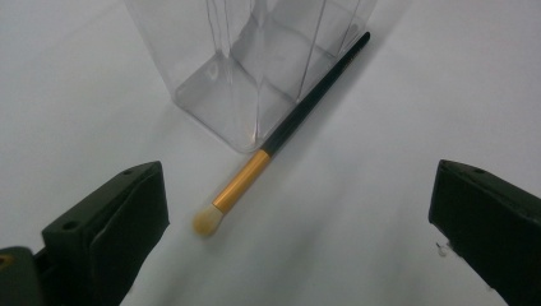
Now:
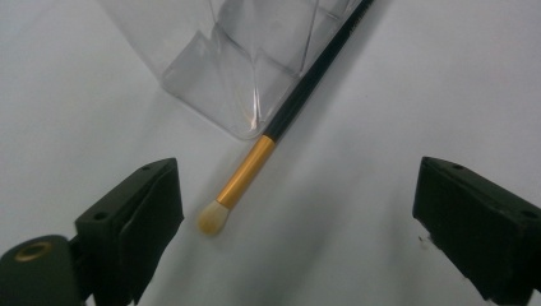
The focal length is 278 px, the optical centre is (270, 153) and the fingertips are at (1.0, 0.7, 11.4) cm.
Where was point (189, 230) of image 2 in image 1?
[183, 230]
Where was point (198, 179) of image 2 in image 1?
[196, 185]
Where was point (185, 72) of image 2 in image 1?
[196, 89]
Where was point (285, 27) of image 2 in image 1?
[286, 60]
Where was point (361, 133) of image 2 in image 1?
[349, 155]
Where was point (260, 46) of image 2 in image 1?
[265, 74]
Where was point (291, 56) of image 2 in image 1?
[290, 85]
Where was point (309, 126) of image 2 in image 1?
[302, 146]
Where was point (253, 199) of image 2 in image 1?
[246, 206]
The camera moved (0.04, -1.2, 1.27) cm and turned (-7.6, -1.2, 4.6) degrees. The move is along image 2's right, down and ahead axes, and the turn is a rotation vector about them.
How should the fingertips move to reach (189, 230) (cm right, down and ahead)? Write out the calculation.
Match in image 1: (183, 230)
Lens distortion: small
Corrected for the turn = (183, 230) rotated by (7.6, 1.2, -4.6) degrees = (196, 197)
Parallax in y = 197 - 230 = -33 px
Pixels from centre = 197 - 153 = 44 px
Depth = (focal length * move down - pixels from centre * move ahead) / parallax = (278 * (-1.2) - 44 * 1.27) / (-33) = (-333.6 - 55.88) / (-33) = -389.48 / (-33) = 11.8 cm
Right of the camera = (x - centre x) * depth / focal length = (189 - 270) * 11.8 / 278 = -3.4 cm
Down from the camera = (y - centre y) * depth / focal length = (230 - 153) * 11.8 / 278 = 3.3 cm
From the fingertips = (right, down, depth) - fingertips = (-3.4, 3.3, 11.8) - (1.0, 0.7, 11.4) = (-4.4, 2.6, 0.4) cm
Between the fingers? no
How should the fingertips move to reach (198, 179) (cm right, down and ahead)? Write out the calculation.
Match in image 1: (196, 185)
Lens distortion: small
Corrected for the turn = (196, 185) rotated by (7.6, 1.2, -4.6) degrees = (204, 153)
Parallax in y = 153 - 179 = -26 px
Pixels from centre = 153 - 153 = 0 px
Depth = (focal length * move down - pixels from centre * move ahead) / parallax = (278 * (-1.2) - 0 * 1.27) / (-26) = (-333.6 - 0) / (-26) = -333.6 / (-26) = 12.8 cm
Right of the camera = (x - centre x) * depth / focal length = (198 - 270) * 12.8 / 278 = -3.3 cm
Down from the camera = (y - centre y) * depth / focal length = (179 - 153) * 12.8 / 278 = 1.2 cm
From the fingertips = (right, down, depth) - fingertips = (-3.3, 1.2, 12.8) - (1.0, 0.7, 11.4) = (-4.3, 0.5, 1.4) cm
Between the fingers? maybe
